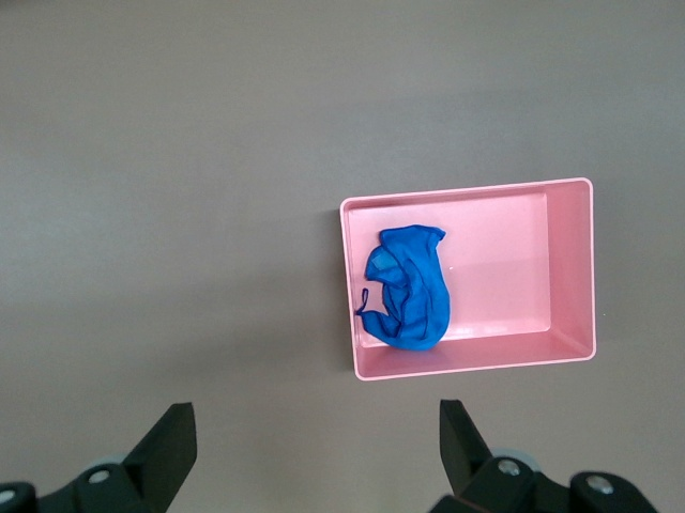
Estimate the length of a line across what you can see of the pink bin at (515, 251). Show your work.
Actual span ≈ 33.7 cm
Edges: (348, 290), (593, 268)
Span in pixels = sqrt((593 - 348)^2 + (290 - 268)^2) = 246 px
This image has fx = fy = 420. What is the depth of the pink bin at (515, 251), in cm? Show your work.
Depth = focal length * actual span / span in pixels = 420 * 33.7 / 246 = 57.5 cm
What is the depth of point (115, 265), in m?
0.633
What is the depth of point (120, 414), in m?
0.662
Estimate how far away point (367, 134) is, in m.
0.610
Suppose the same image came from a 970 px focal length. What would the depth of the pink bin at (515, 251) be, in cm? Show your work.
Depth = focal length * actual span / span in pixels = 970 * 33.7 / 246 = 132.9 cm
